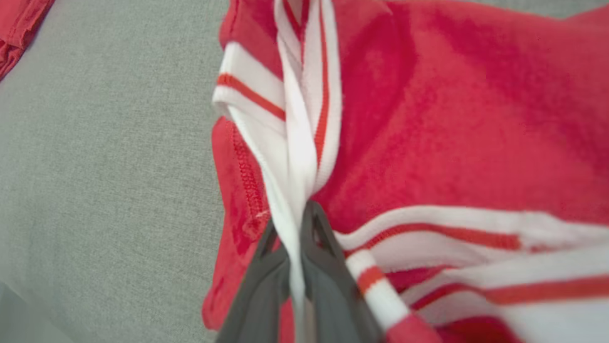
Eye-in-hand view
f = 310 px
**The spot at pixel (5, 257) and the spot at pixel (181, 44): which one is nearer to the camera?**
The spot at pixel (181, 44) is closest.

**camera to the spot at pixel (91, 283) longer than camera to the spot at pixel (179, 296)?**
yep

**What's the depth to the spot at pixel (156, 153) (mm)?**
Roughly 214 mm.

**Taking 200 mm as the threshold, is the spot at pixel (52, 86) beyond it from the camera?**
yep

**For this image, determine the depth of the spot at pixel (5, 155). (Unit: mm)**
Its depth is about 337 mm.

